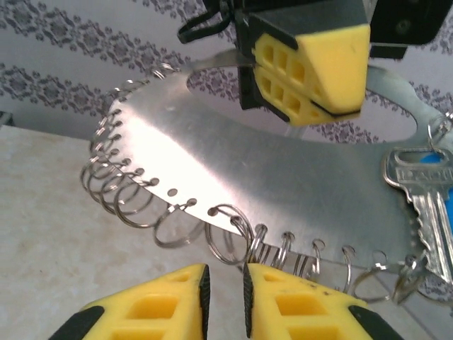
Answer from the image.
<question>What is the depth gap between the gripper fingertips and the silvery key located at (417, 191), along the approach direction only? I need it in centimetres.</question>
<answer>1.4</answer>
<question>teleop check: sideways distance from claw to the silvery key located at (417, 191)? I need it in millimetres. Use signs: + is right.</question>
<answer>66</answer>
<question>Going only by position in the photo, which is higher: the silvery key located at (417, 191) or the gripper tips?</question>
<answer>the silvery key located at (417, 191)</answer>
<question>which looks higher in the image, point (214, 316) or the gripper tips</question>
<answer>the gripper tips</answer>
